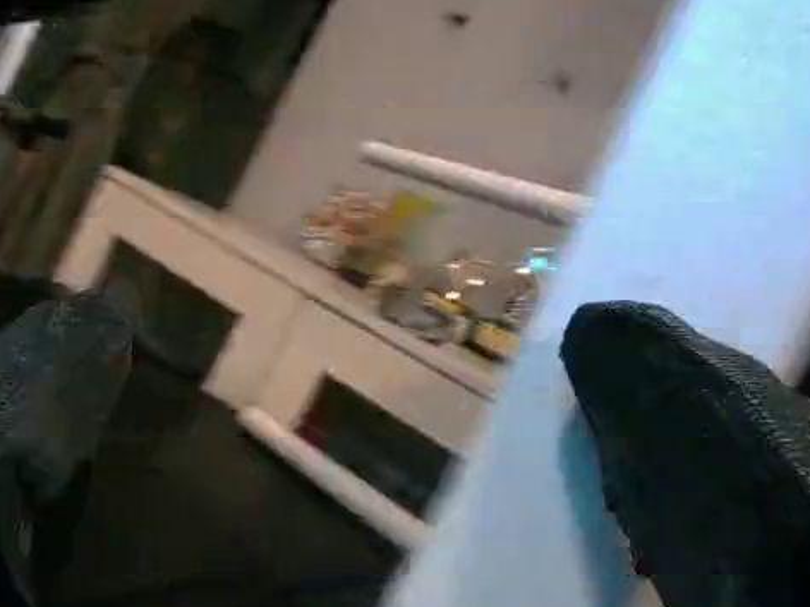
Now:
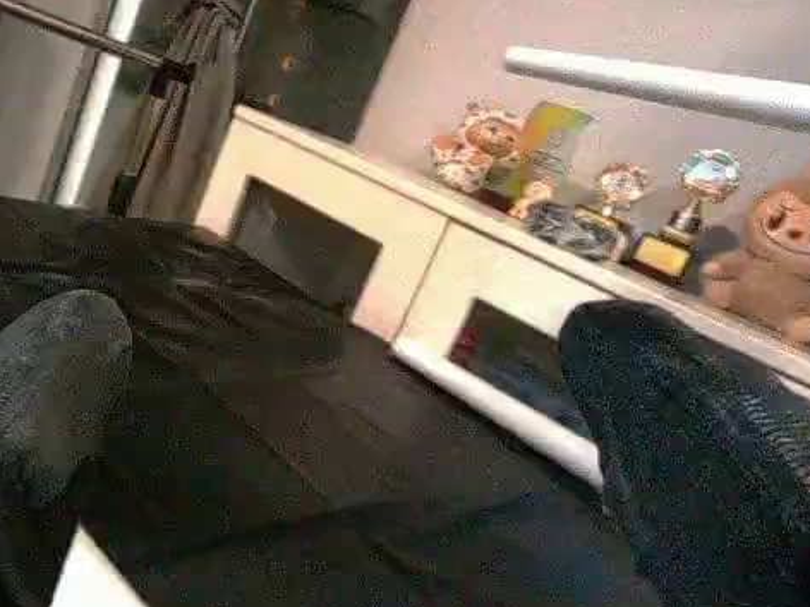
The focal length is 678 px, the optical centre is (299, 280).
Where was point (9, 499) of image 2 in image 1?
on the gripper
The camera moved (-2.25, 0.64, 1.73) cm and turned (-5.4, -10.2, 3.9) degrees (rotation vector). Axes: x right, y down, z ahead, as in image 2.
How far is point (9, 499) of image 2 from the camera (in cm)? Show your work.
Match in image 1: it moves with the camera, so can't triangulate
Depth ≈ 6.0 cm
